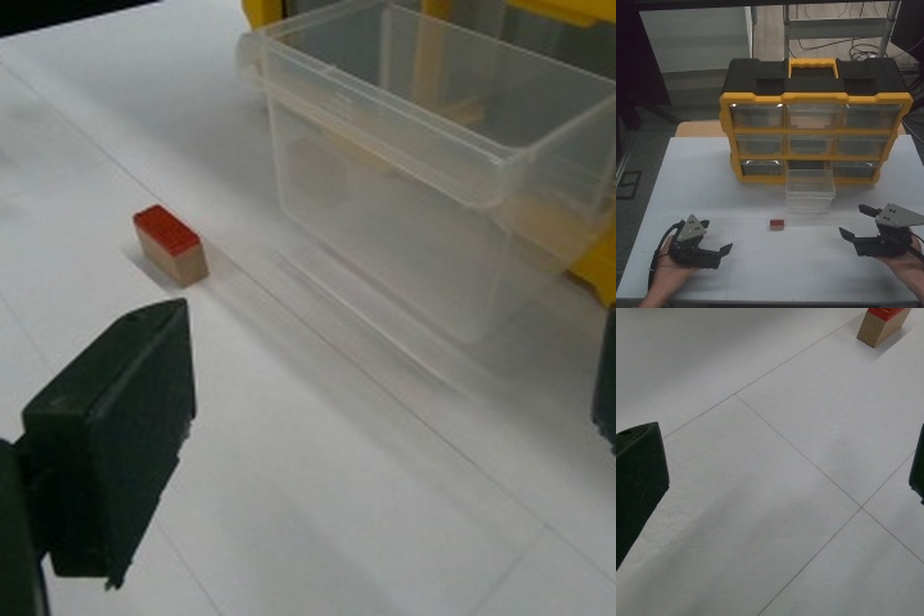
Query: Who's closer to the camera, the block at (171, 244) or the surface at (473, 145)?
1. the surface at (473, 145)
2. the block at (171, 244)
Result: 1
Query: Camera-to-surface at (168, 404) range?
1. 8.7 cm
2. 13.9 cm
Result: 1
Query: When you look at this picture and think about how far things are from the camera, which would you say is nearer, the surface at (250, 332) or the surface at (375, 189)?
1. the surface at (250, 332)
2. the surface at (375, 189)
Result: 2
Query: Where along the depth axis is the surface at (443, 309), counting from the camera?
1. 2.8 cm
2. 10.4 cm
3. 19.9 cm
4. 5.4 cm
Result: 3
Query: What is the distance between the block at (171, 244) and the surface at (473, 145), measured point to point?
1. 7.9 cm
2. 4.3 cm
3. 2.3 cm
4. 14.7 cm
Result: 4
Query: i need the depth for the surface at (288, 453)
1. 5.1 cm
2. 20.0 cm
3. 10.1 cm
Result: 2
